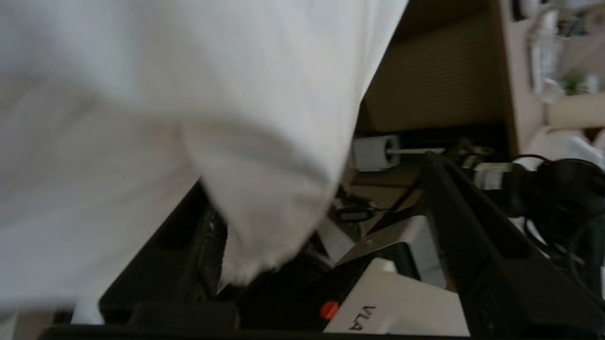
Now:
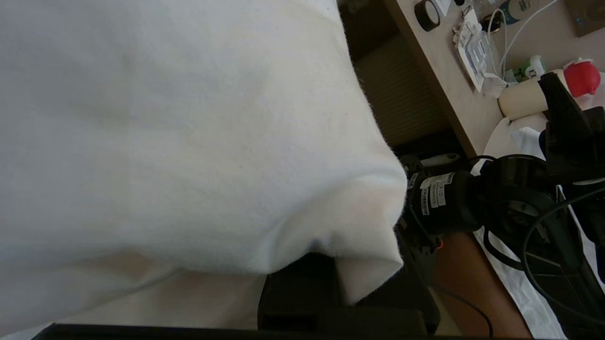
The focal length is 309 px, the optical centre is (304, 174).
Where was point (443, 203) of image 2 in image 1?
[497, 187]
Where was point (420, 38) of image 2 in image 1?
[506, 27]
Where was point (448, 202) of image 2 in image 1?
[504, 187]
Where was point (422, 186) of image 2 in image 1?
[478, 168]
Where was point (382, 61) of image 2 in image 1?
[449, 41]
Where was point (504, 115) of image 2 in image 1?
[546, 123]
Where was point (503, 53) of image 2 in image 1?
[562, 63]
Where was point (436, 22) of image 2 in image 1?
[524, 15]
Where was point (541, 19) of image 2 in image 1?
out of view
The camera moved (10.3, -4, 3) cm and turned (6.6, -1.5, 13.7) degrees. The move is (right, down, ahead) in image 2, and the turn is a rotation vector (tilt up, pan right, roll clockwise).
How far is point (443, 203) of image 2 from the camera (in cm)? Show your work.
In image 1: (497, 187)
Lens distortion: small
Without the rotation = (497, 187) rotated by (-6.6, 1.5, -13.7) degrees = (511, 175)
Shift in x = 511 - 443 = 68 px
Pixels from centre = 511 - 304 = 207 px
Depth = (focal length * move right - pixels from centre * move ahead) / shift = (309 * 10.3 - 207 * 3) / 68 = (3182.7 - 621) / 68 = 2561.7 / 68 = 37.7 cm
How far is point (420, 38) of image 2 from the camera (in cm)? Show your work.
In image 1: (506, 27)
Lens distortion: small
Without the rotation = (506, 27) rotated by (-6.6, 1.5, -13.7) degrees = (471, 24)
Shift in x = 471 - 420 = 51 px
Pixels from centre = 471 - 304 = 167 px
Depth = (focal length * move right - pixels from centre * move ahead) / shift = (309 * 10.3 - 167 * 3) / 51 = (3182.7 - 501) / 51 = 2681.7 / 51 = 52.6 cm
